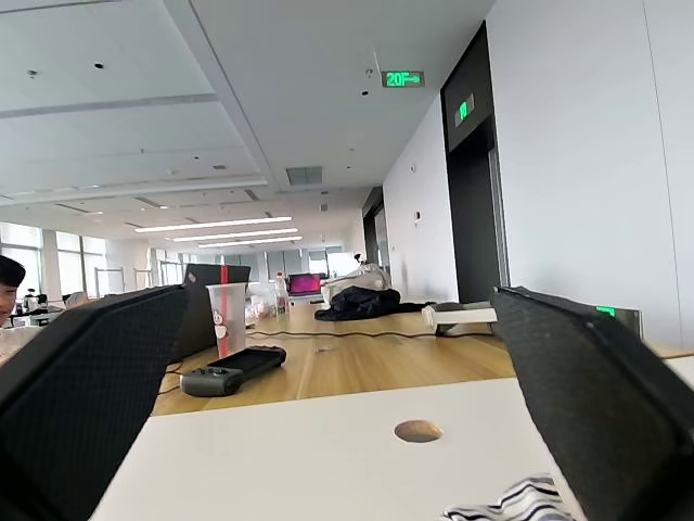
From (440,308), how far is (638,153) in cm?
118.4

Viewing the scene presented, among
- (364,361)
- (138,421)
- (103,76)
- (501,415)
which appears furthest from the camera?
(103,76)

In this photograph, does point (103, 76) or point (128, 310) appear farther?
point (103, 76)

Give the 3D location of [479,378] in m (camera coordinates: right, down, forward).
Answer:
(0.191, 0.145, 0.478)

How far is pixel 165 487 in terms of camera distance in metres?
0.278

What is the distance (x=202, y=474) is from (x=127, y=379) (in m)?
0.291

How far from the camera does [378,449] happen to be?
0.310 meters

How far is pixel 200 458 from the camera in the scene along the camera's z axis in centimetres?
32.2

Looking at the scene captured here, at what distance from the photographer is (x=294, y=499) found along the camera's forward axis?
0.823ft

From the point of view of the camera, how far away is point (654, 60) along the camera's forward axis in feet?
3.888

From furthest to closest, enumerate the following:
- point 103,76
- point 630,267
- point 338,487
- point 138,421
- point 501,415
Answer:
point 103,76
point 630,267
point 501,415
point 338,487
point 138,421

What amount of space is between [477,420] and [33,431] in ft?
1.244

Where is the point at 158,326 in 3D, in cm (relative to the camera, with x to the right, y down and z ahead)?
(-4.3, 1.1, 7.4)

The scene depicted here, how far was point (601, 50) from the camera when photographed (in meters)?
1.405

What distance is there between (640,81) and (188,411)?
5.977 ft

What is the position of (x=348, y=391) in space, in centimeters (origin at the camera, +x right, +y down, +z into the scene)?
(0.0, 16.2, 47.1)

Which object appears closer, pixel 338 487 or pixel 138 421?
pixel 138 421

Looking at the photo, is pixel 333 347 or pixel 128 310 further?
pixel 333 347

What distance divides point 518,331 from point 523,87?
2.380m

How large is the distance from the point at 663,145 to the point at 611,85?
385mm

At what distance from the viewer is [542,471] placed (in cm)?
26.0

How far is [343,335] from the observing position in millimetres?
864

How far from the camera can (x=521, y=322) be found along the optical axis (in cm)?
7.3
